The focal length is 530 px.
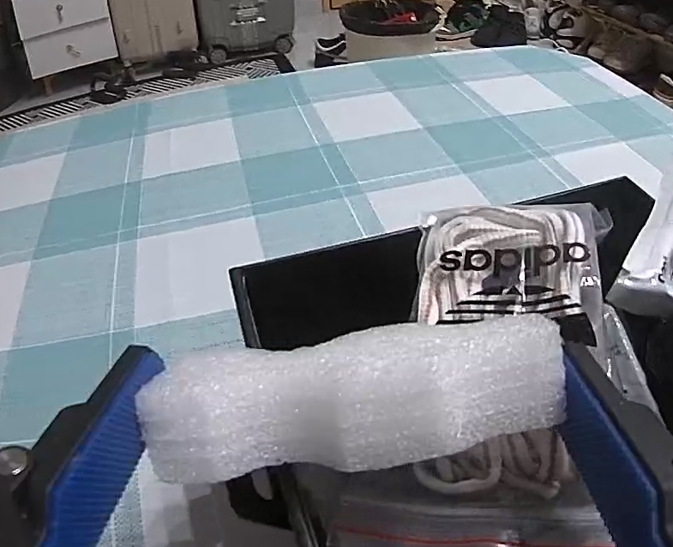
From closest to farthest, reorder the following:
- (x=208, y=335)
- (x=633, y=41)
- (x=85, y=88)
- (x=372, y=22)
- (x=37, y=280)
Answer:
(x=208, y=335), (x=37, y=280), (x=372, y=22), (x=633, y=41), (x=85, y=88)

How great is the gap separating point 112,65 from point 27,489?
6.399 ft

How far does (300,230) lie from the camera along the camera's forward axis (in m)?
0.316

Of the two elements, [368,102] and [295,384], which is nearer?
[295,384]

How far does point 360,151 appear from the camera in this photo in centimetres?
38.2

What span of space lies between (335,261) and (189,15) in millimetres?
1753

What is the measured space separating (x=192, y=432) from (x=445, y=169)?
0.976 feet

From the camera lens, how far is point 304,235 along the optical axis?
310 mm

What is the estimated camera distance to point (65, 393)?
22.7 centimetres

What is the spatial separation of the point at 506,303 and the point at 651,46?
1817mm

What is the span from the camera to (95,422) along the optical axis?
8.7cm

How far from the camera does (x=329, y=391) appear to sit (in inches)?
3.93

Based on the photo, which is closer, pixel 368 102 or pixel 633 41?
pixel 368 102

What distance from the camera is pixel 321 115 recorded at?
0.428 m

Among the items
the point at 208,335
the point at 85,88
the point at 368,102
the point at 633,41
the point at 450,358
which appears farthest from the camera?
the point at 85,88

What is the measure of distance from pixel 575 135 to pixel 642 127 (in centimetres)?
7.7

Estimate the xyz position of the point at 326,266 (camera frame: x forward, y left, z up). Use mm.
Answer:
(187, 4, 3)

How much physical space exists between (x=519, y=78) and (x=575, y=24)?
1561mm

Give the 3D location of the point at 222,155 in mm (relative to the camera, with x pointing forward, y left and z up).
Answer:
(386, 87, 88)

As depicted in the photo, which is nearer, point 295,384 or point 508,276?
point 295,384

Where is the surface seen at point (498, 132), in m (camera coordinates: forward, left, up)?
(0.394, -0.129, 0.110)

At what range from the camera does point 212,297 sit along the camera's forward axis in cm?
27.5

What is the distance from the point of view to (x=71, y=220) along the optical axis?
0.333 metres
